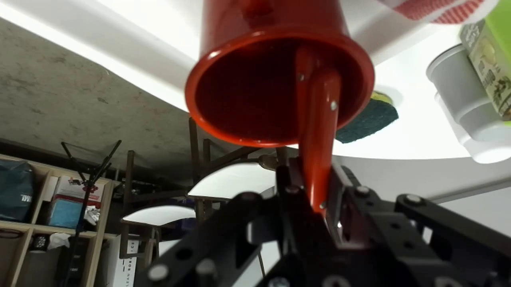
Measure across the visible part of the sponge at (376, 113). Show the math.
Physical size: about 5.9 cm
Endpoints: (351, 142), (391, 98)
Apparent size = sqrt((391 - 351)^2 + (142 - 98)^2) = 59 px
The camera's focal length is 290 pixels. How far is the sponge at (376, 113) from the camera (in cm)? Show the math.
Depth = focal length * physical size / apparent size = 290 * 5.9 / 59 = 29.0 cm
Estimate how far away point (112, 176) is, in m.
2.113
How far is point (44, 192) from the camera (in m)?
1.819
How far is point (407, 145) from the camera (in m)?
0.371
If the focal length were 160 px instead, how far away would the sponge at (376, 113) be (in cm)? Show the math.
Depth = focal length * physical size / apparent size = 160 * 5.9 / 59 = 16.0 cm
